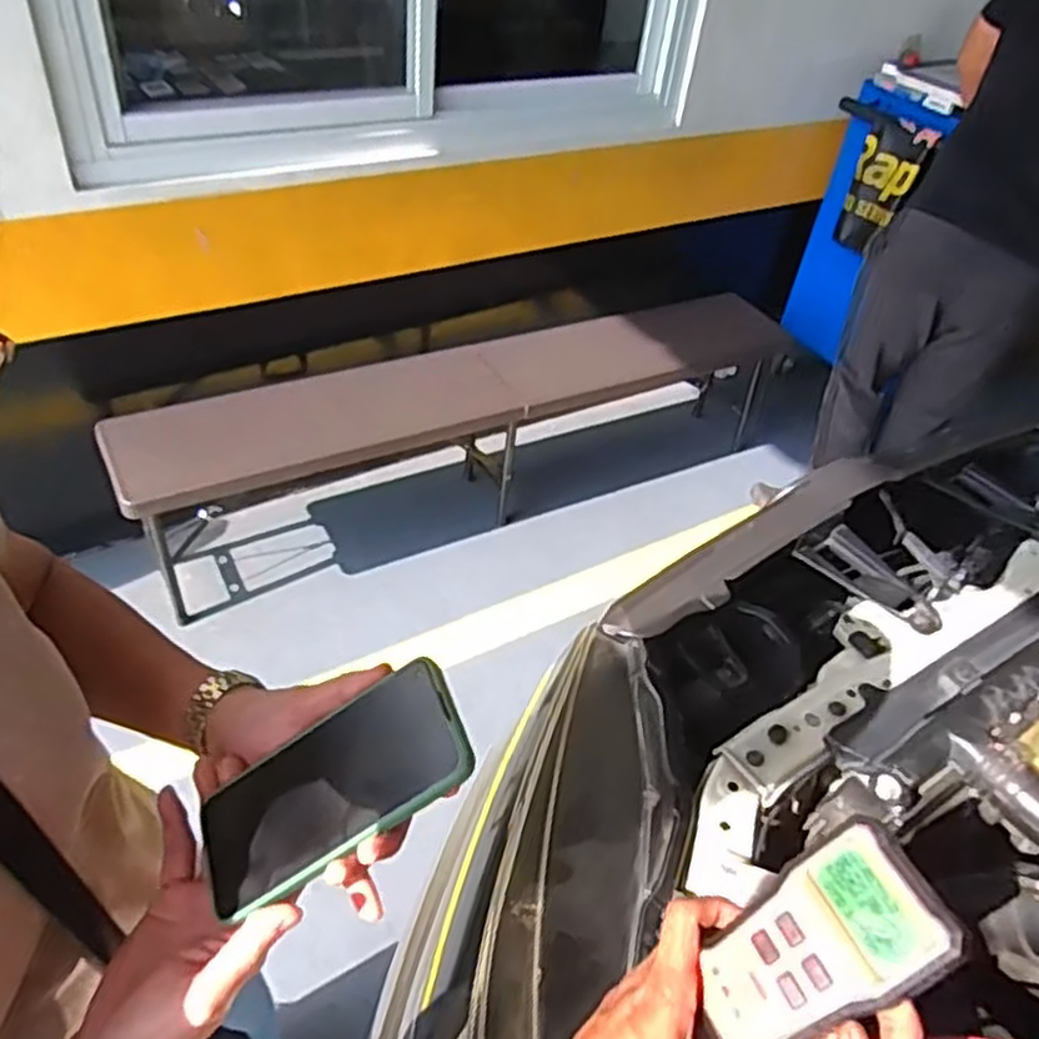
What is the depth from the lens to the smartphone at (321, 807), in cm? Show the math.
Edge pixels: (207, 873), (456, 709)
Real size across the view ≈ 15.9 cm
Size in the image = √((456 - 207)² + (873 - 709)²) = 298 px
Focal length ≈ 840 px
Depth = focal length × real size / size in the image = 840 × 15.9 / 298 = 44.8 cm
